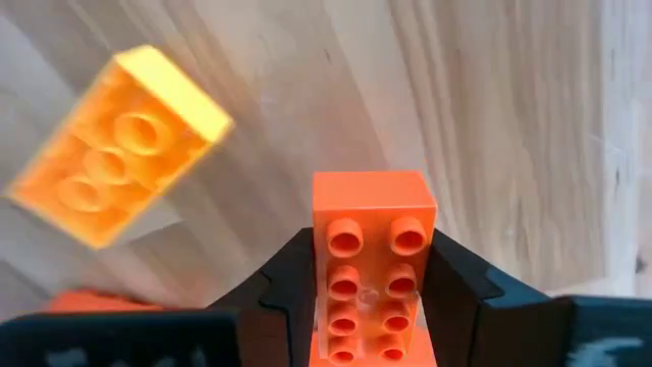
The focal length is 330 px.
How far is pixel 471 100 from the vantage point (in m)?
0.114

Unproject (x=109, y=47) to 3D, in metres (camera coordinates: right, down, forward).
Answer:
(-0.069, -0.043, 0.103)

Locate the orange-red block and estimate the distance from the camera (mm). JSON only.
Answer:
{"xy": [372, 259], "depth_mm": 90}

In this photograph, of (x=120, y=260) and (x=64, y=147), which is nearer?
(x=64, y=147)

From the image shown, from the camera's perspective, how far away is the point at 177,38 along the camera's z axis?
102 mm

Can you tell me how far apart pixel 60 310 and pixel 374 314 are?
0.466 ft

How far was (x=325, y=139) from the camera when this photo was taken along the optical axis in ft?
0.394

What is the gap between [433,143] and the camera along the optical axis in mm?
121

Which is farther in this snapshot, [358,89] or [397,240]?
[358,89]

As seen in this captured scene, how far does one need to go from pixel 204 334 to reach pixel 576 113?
13.6 centimetres

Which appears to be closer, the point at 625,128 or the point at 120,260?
the point at 625,128

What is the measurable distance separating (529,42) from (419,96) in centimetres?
3.7

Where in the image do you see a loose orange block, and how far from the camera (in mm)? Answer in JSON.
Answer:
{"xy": [112, 189], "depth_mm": 106}

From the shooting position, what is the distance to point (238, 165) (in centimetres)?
12.5

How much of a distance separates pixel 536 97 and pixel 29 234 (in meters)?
0.209

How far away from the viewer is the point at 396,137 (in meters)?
0.120

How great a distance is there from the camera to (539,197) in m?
0.134

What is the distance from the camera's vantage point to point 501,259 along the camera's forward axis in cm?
15.2

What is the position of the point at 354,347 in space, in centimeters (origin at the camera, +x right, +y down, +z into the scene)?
(0.8, 5.3, 10.6)
